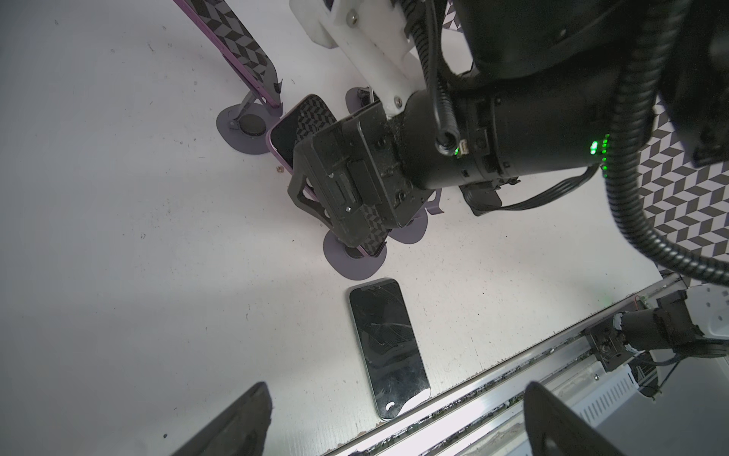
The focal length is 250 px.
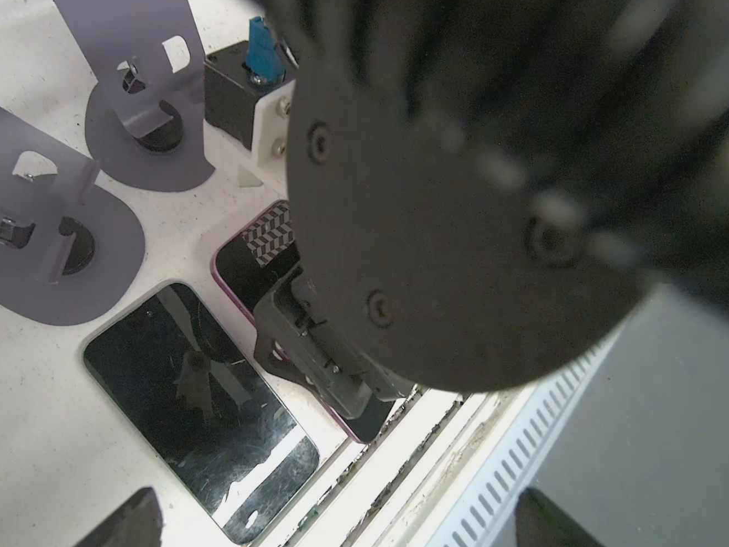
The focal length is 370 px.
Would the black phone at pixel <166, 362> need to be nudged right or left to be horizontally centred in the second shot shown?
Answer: right
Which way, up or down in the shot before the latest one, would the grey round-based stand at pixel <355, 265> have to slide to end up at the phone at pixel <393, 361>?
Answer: down
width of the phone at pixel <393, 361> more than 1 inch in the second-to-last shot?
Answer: yes
